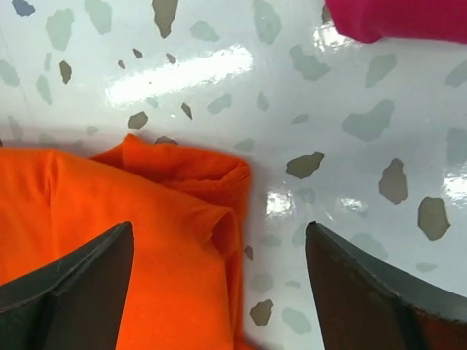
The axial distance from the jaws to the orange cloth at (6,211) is 44 mm.
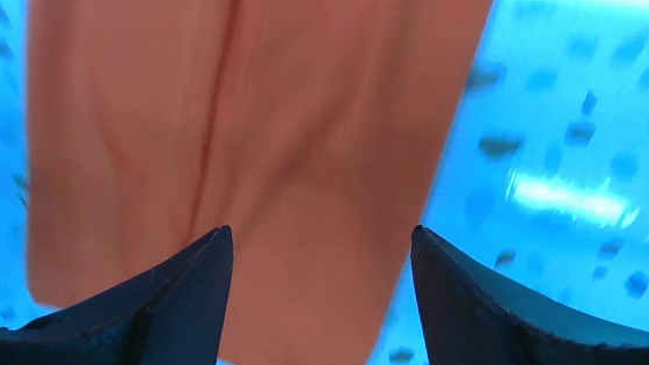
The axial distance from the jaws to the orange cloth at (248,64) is 106 mm.
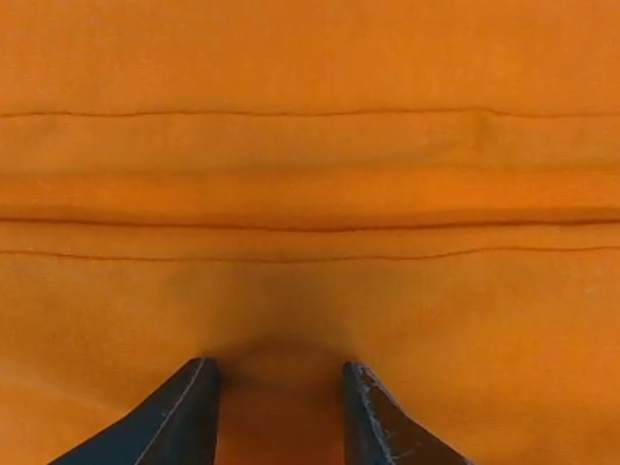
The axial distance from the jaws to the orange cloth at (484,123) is 21 mm.
